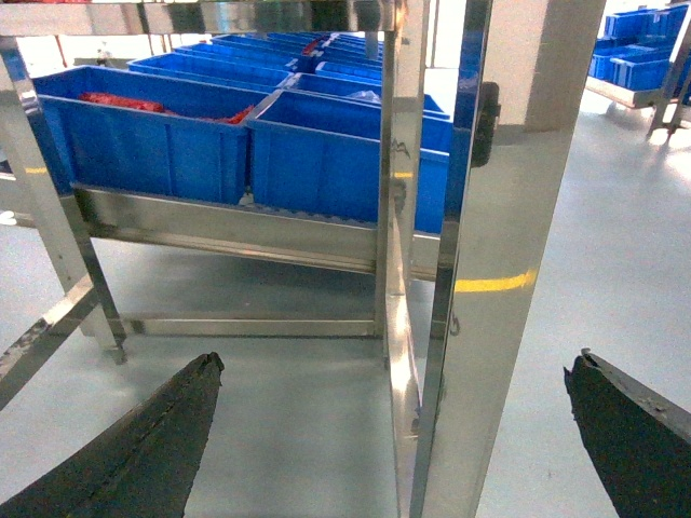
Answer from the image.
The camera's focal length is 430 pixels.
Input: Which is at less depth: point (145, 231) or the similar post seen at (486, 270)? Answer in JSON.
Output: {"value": "similar post seen at (486, 270)"}
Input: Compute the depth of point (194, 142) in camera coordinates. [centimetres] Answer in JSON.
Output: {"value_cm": 82}
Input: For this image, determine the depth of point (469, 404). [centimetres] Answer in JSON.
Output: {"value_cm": 25}
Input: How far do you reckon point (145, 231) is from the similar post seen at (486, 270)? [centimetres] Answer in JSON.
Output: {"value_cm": 83}
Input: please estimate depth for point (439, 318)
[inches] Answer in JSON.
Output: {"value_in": 9}
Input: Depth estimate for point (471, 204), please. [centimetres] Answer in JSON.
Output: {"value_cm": 18}
